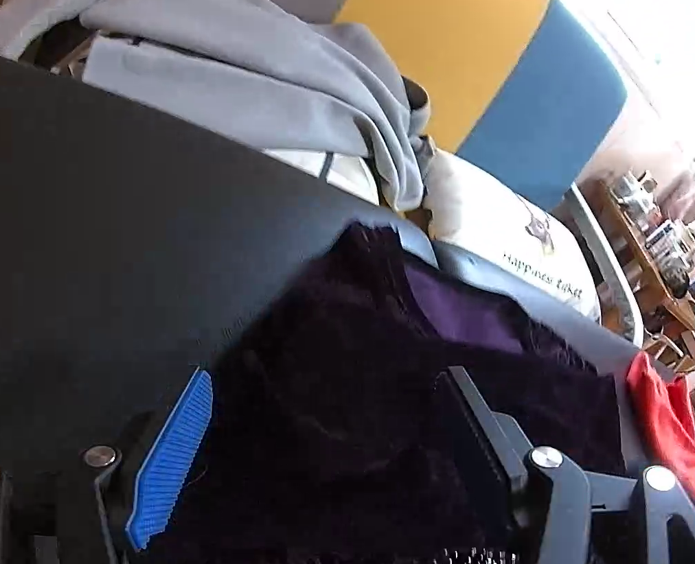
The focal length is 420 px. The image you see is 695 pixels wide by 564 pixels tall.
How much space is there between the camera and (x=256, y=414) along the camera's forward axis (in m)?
0.206

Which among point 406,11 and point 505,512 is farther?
point 406,11

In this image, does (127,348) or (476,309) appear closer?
(127,348)

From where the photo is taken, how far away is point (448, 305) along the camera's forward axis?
0.351 m

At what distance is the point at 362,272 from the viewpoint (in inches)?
11.65

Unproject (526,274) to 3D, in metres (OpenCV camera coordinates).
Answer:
(0.331, -0.010, 0.738)

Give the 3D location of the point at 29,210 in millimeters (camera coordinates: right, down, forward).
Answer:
(-189, -40, 199)

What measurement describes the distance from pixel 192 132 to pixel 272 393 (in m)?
0.221

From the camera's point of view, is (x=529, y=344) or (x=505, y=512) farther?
(x=529, y=344)

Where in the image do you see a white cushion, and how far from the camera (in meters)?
(516, 239), 0.762 meters

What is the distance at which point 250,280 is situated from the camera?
26.7cm

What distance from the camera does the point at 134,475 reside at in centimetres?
7.0

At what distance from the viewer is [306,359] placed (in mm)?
233

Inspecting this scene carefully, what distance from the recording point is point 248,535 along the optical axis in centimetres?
17.0

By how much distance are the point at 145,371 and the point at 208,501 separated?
0.073m

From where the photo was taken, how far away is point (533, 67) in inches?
31.72

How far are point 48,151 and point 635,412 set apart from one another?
2.430ft

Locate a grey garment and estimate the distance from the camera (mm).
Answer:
(261,68), 525 mm

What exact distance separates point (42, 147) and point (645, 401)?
0.759 meters

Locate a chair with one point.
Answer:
(435, 6)
